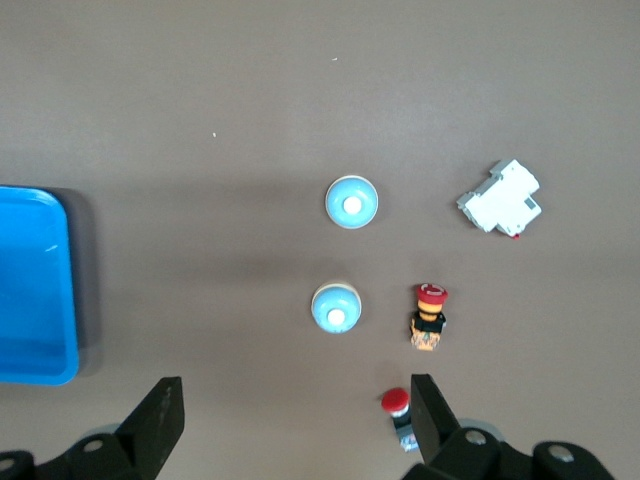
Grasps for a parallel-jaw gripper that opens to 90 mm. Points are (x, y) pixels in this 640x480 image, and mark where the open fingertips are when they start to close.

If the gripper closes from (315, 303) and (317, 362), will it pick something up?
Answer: No

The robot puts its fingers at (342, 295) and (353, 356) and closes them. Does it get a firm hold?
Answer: No

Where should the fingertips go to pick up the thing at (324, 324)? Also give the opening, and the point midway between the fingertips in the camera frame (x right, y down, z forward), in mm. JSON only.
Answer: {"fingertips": [[304, 303], [367, 306]], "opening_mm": 80, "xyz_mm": [17, 81, 494]}

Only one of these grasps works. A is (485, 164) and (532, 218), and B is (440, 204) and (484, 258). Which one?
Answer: A

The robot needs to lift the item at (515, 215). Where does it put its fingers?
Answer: [[464, 185], [500, 244]]

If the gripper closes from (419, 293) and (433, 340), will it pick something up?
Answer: No

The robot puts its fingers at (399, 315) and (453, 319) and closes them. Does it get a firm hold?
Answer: Yes

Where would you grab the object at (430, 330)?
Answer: [[404, 312], [450, 316]]

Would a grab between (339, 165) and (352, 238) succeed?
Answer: Yes

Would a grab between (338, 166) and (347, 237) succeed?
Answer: Yes

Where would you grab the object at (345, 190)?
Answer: [[318, 208], [384, 194]]

